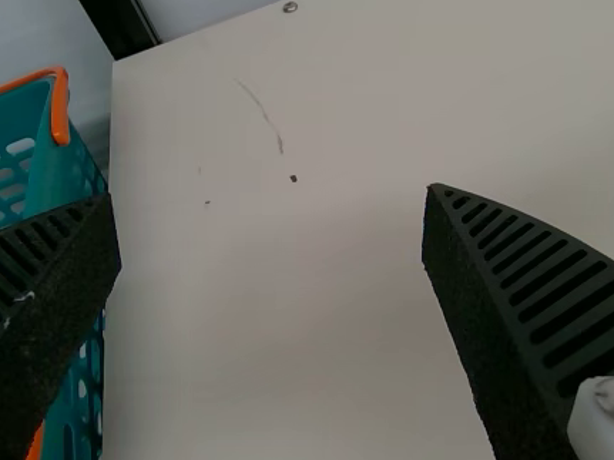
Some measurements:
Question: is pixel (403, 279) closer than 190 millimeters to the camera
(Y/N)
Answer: N

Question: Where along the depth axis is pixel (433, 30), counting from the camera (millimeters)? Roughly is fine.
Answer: roughly 410 millimeters

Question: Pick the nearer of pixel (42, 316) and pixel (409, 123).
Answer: pixel (42, 316)

